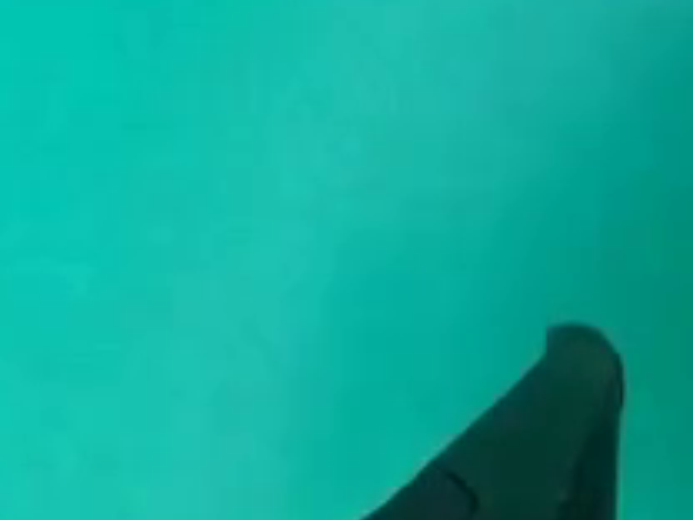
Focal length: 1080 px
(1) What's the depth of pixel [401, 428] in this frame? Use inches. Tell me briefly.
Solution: From where the picture was taken, pixel [401, 428] is about 5.7 inches away.
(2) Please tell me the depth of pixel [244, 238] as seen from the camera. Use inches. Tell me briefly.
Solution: Pixel [244, 238] has a depth from the camera of 5.8 inches.
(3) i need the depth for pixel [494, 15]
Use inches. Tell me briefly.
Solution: Pixel [494, 15] is at a depth of 5.3 inches.
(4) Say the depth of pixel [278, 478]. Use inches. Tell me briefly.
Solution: The depth of pixel [278, 478] is 5.9 inches.
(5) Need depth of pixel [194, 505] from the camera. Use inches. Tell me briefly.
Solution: From where the picture was taken, pixel [194, 505] is about 6.1 inches away.
